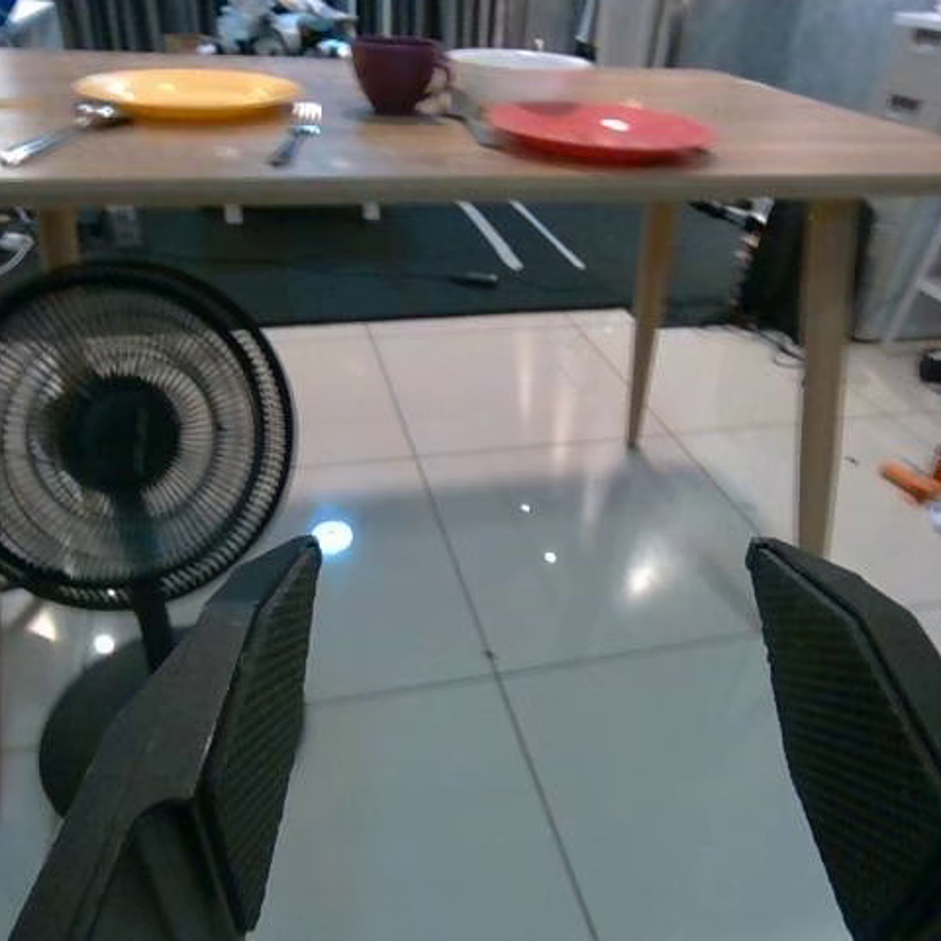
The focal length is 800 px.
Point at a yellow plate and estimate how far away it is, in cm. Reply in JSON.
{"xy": [148, 93], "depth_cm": 73.1}
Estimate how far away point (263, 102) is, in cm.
72.2
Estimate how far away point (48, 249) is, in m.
1.02
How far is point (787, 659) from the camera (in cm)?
9.7
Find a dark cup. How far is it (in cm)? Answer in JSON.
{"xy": [396, 67], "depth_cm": 78.6}
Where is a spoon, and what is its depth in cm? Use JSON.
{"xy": [97, 116], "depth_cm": 68.0}
